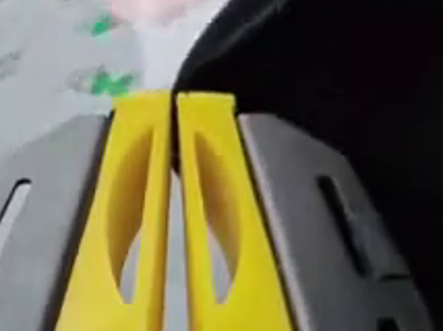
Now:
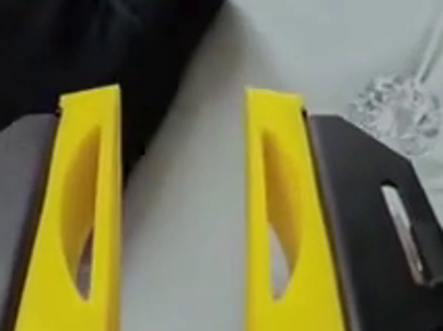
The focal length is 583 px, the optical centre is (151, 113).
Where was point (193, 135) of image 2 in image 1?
out of view
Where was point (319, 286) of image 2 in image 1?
moved
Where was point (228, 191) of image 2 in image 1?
out of view
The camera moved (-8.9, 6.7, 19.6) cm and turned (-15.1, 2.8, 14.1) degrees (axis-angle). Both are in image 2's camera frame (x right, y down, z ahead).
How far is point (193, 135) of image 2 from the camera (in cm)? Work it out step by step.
Match in image 1: out of view, so can't triangulate
Depth ~ 21.8 cm
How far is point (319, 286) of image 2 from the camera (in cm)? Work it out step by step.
Match in image 1: it moved, so can't triangulate
Depth ~ 7.8 cm
